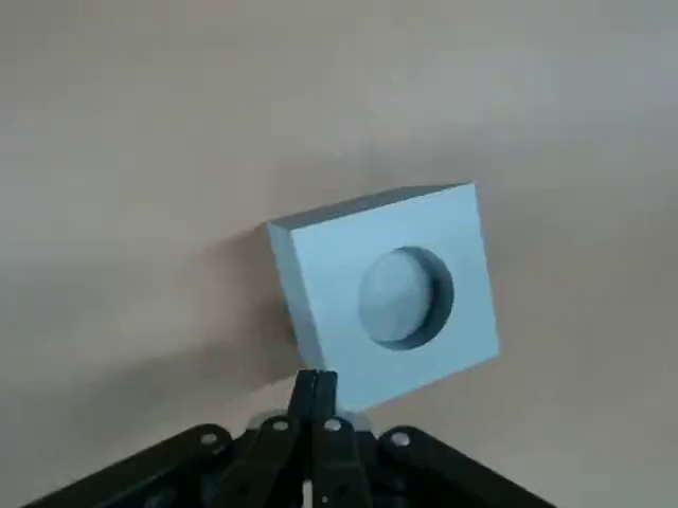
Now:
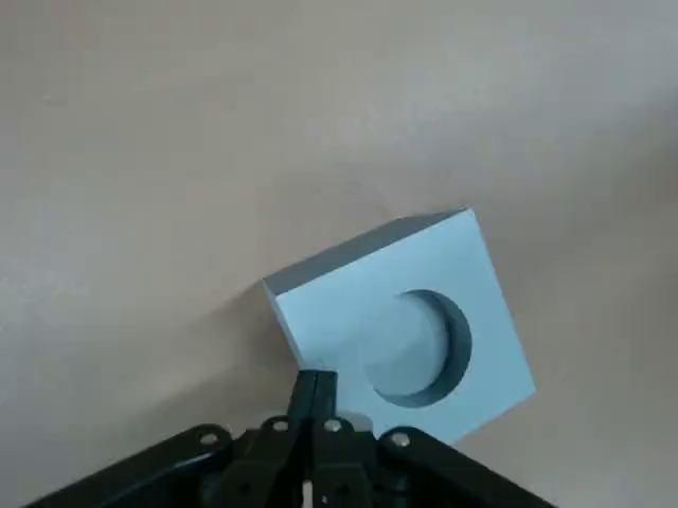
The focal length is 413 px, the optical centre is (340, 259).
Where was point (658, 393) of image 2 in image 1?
[597, 378]
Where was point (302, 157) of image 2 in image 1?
[319, 113]
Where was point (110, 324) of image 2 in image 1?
[118, 243]
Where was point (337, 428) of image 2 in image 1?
on the gripper
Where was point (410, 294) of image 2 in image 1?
[404, 250]
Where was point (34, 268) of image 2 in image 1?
[50, 178]
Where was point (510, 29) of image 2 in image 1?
[527, 24]
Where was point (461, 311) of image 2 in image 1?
[448, 271]
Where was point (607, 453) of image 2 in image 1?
[545, 424]
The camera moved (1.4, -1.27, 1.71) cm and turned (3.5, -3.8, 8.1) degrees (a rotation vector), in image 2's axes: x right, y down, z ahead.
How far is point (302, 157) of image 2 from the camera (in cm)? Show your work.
Same point in image 1: (319, 113)
Lens distortion: small
With the camera's turn undone = (319, 113) rotated by (-3.5, 3.8, -8.1) degrees = (328, 143)
Shift in x = 328 - 302 = 26 px
Pixels from centre = 328 - 340 = -12 px
Depth = (focal length * move right - pixels from centre * move ahead) / shift = (413 * 1.4 - (-12) * 1.71) / 26 = (578.2 - (-20.52)) / 26 = 598.72 / 26 = 23.0 cm
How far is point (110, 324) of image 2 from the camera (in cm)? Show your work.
Same point in image 1: (118, 243)
Lens distortion: small
With the camera's turn undone = (118, 243) rotated by (-3.5, 3.8, -8.1) degrees = (153, 297)
Shift in x = 153 - 110 = 43 px
Pixels from centre = 153 - 340 = -187 px
Depth = (focal length * move right - pixels from centre * move ahead) / shift = (413 * 1.4 - (-187) * 1.71) / 43 = (578.2 - (-319.77)) / 43 = 897.97 / 43 = 20.9 cm
